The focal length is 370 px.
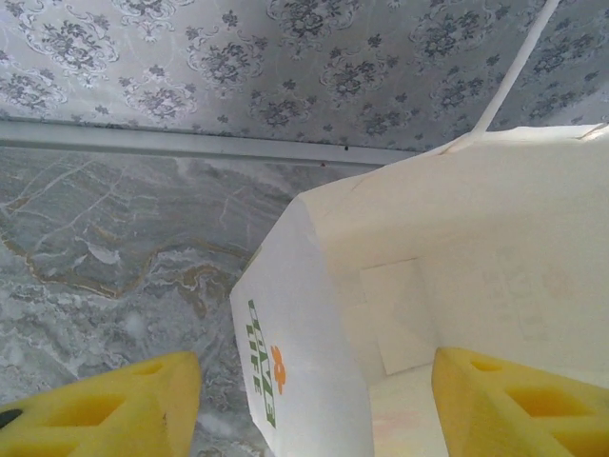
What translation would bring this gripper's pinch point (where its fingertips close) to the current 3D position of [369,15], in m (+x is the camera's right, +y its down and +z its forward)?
(0.045, -0.196, 0.187)

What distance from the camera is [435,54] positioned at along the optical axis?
322mm

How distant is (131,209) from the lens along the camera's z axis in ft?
1.164

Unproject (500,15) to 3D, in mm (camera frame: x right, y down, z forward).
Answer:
(150, -166, 287)

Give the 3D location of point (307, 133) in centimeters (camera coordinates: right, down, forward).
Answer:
(-0.1, -10.9, 42.6)

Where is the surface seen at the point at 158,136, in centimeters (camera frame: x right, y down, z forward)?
(-15.7, -9.6, 38.7)

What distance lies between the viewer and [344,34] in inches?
11.62

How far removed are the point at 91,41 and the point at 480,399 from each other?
0.340 metres

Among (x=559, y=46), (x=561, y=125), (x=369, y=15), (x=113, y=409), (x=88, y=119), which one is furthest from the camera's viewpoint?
(x=561, y=125)

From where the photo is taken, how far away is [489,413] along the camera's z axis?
0.065 metres

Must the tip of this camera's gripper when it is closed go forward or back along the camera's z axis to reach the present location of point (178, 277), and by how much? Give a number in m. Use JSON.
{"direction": "forward", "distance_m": 0.254}

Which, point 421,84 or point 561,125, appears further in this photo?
point 561,125

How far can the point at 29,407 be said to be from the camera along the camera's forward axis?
0.065 metres

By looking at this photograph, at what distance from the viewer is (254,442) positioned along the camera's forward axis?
1.057 feet

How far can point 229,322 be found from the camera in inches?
13.65

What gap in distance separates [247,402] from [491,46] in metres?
0.376

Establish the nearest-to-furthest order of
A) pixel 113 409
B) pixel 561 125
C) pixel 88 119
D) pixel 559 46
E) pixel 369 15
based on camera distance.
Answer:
pixel 113 409, pixel 369 15, pixel 559 46, pixel 88 119, pixel 561 125

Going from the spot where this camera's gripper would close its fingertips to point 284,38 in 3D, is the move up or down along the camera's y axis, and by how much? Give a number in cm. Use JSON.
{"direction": "up", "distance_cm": 18.6}

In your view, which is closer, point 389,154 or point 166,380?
point 166,380

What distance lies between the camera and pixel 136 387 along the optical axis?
7.1cm

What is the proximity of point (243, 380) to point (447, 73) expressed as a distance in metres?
0.339

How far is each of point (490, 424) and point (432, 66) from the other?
0.335m

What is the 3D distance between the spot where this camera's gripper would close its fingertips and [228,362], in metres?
0.268

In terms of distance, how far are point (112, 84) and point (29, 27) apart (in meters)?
0.068

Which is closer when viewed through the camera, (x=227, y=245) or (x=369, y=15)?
(x=369, y=15)

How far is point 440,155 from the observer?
5.30 inches

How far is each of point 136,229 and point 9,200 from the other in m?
0.110
